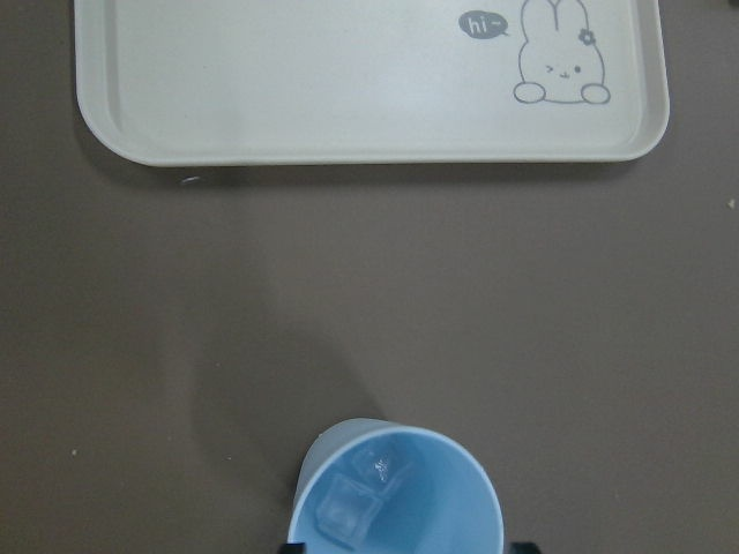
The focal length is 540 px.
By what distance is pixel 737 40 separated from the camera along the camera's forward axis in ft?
1.152

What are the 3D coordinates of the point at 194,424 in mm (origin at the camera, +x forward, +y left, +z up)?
(262, 86, -70)

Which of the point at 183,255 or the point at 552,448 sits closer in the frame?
the point at 183,255

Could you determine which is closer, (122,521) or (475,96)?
(122,521)

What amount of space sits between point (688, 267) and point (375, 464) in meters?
0.222

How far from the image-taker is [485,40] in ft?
1.028

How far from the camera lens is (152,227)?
26.7 cm

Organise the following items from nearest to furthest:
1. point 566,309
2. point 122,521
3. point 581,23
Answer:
point 122,521 → point 566,309 → point 581,23

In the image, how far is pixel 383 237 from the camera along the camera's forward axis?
0.290 m

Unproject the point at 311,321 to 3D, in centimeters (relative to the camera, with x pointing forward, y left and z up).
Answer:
(27.8, 3.0, -2.1)

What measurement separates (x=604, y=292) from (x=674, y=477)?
0.375 feet

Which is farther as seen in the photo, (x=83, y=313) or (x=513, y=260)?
(x=513, y=260)

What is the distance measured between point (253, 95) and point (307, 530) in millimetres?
224

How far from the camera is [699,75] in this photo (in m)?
0.342

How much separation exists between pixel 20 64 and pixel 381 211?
0.194 metres

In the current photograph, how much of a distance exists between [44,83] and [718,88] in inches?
15.54

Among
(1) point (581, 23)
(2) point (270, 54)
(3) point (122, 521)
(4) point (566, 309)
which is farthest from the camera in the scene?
(1) point (581, 23)

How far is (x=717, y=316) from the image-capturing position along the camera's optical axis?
1.072ft

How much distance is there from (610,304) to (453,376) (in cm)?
10.5

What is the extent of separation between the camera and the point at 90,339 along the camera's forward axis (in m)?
0.257

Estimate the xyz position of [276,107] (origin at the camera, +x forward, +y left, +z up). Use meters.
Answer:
(0.285, 0.049, 0.091)

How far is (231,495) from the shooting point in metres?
0.262

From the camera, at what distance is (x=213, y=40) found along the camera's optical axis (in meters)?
0.282
